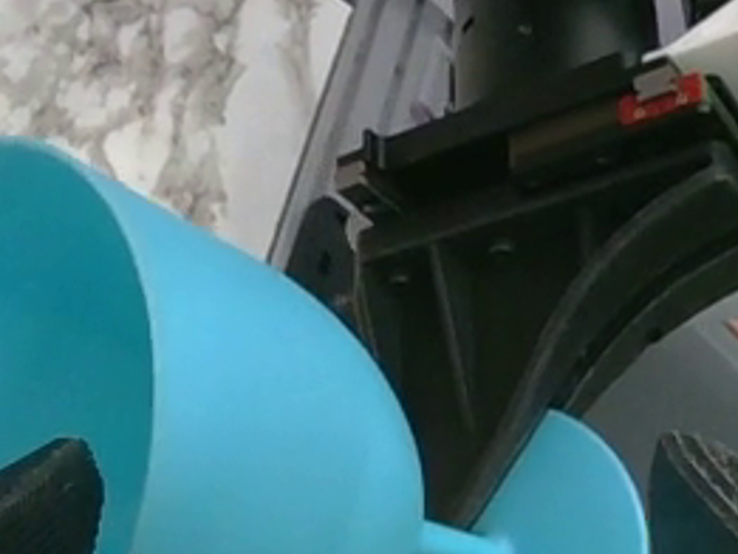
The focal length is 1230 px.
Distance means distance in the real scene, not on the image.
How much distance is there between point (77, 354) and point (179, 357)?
0.059 meters

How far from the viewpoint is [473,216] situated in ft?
0.991

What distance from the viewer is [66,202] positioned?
180mm

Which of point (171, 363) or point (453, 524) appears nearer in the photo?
point (171, 363)

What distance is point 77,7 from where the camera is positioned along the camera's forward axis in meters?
0.600

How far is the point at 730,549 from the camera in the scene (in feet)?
0.355

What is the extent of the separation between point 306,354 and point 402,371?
0.134 m

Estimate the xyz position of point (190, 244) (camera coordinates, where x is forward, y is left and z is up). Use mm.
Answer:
(171, 24, 4)

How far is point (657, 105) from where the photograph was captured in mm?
273

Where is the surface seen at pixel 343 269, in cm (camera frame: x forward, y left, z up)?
(65.7, 1.3, 0.4)

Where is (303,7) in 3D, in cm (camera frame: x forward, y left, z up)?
(73.4, 3.8, 16.0)

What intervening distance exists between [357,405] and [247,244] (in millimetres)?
439

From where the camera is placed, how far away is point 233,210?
0.627 meters

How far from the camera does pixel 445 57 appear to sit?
82.1 cm

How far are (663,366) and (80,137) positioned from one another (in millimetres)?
482

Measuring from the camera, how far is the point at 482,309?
30.6cm

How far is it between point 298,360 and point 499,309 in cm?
13.2

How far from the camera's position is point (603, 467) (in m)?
0.283

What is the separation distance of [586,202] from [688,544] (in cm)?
17.1
